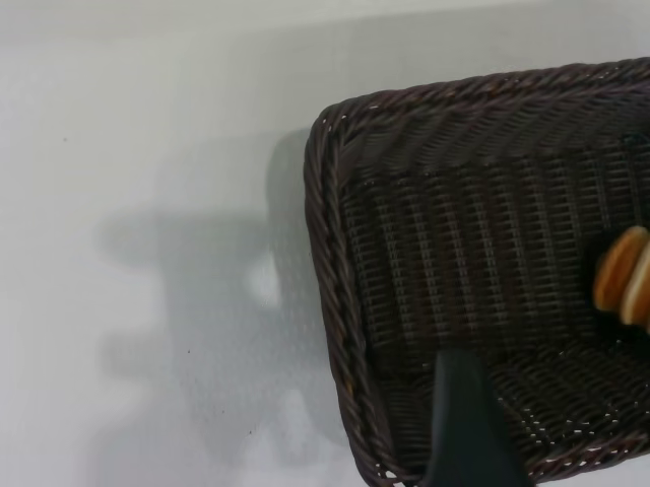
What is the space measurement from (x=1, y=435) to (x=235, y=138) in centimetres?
21.5

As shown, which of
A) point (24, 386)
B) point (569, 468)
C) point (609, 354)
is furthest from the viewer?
point (609, 354)

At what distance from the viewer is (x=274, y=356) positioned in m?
0.382

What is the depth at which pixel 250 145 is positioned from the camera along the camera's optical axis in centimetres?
38.4

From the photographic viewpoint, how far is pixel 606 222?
41.1 centimetres

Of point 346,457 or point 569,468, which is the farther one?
point 346,457

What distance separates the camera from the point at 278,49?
0.389 meters

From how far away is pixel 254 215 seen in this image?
38.2 cm

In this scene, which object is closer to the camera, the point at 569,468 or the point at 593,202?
the point at 569,468

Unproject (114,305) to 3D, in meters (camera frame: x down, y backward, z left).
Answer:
(0.032, -0.364, 0.127)

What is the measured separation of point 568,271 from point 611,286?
0.036 meters

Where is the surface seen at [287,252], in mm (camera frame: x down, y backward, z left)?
(1, -386, 27)

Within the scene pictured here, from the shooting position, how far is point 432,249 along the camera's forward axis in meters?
0.389

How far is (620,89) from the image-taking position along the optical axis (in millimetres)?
328

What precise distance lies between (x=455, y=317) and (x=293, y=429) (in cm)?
12.2

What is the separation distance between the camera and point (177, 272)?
14.65 inches

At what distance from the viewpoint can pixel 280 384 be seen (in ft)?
1.252

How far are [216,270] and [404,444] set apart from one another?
151 millimetres

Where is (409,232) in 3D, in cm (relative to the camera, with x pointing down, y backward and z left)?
(-1.1, -38.8, -4.9)

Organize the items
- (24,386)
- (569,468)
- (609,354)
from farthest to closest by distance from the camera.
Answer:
(609,354), (24,386), (569,468)

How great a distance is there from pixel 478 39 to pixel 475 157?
0.085 m

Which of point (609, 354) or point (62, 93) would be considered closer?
point (62, 93)

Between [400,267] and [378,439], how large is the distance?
0.399ft
